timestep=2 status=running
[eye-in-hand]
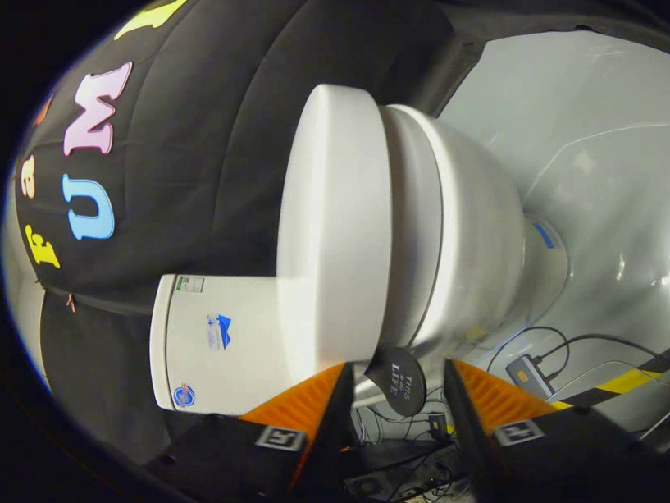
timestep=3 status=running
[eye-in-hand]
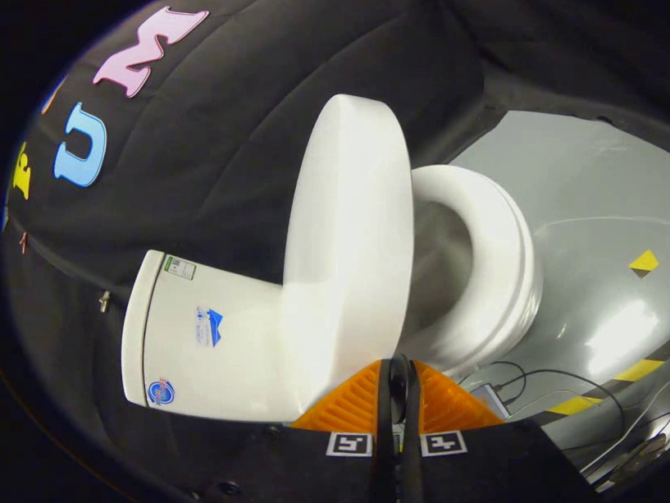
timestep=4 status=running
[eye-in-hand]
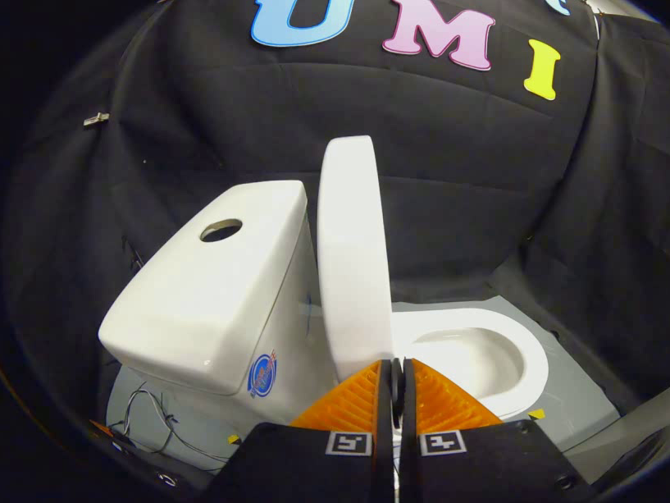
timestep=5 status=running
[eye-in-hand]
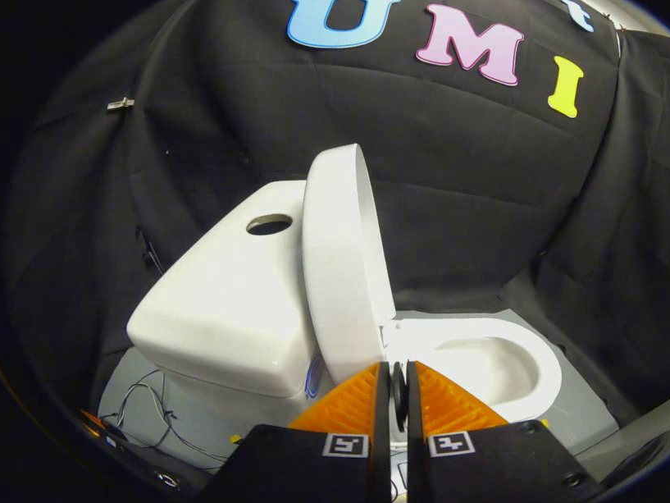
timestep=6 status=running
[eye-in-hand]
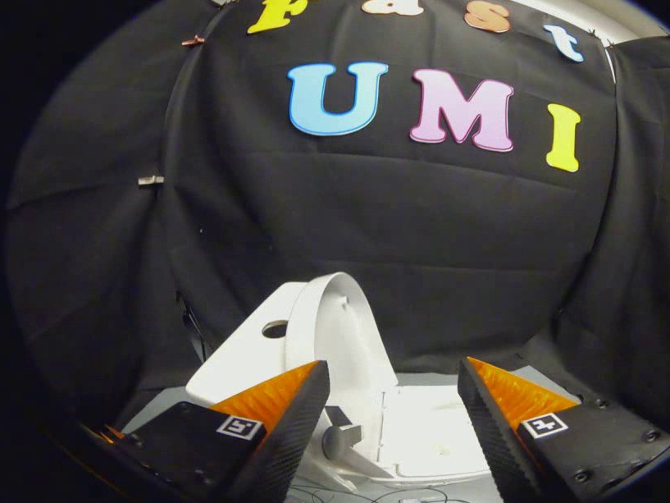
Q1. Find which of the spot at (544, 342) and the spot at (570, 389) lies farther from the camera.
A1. The spot at (544, 342).

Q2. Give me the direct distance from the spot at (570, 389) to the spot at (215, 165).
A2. 69.1 in.

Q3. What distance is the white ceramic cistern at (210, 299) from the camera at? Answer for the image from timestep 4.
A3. 6.5 in.

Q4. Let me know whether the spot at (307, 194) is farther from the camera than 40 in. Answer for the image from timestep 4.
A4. No.

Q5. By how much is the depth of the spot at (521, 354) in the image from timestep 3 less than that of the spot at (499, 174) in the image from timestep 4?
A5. 12.5 in.

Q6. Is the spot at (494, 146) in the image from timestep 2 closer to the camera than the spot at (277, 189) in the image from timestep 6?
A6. Yes.

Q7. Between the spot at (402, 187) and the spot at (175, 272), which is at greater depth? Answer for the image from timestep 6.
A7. The spot at (175, 272).

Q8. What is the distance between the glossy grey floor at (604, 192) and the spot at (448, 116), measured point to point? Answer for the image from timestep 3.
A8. 22.3 in.

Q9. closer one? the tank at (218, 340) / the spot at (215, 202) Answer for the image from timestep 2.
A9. The tank at (218, 340).

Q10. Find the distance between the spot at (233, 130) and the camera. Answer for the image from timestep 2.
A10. 25.1 in.

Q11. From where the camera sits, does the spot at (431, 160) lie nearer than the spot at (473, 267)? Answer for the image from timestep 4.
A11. Yes.

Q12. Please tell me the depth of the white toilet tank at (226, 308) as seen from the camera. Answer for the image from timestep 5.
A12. 6.1 in.

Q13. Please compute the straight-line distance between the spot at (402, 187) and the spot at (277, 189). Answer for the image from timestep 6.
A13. 15.1 in.

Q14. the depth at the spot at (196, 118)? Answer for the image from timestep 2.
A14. 22.7 in.

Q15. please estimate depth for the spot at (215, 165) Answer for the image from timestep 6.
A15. 33.2 in.

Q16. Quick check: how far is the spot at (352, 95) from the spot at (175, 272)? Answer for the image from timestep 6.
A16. 39.3 in.

